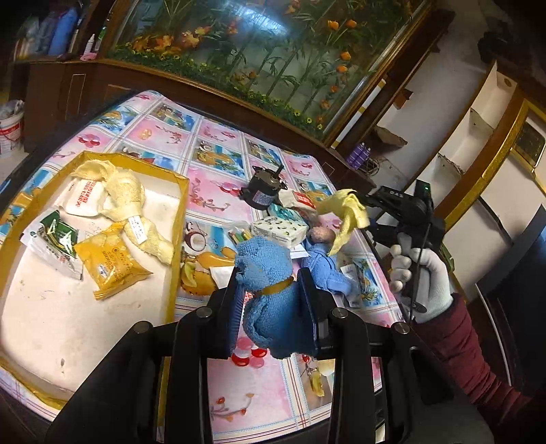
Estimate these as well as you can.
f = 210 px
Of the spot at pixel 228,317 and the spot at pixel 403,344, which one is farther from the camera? spot at pixel 228,317
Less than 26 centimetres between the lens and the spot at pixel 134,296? Yep
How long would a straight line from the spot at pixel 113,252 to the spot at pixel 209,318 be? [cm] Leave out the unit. 14.5
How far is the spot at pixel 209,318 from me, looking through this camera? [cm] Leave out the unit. 7.5
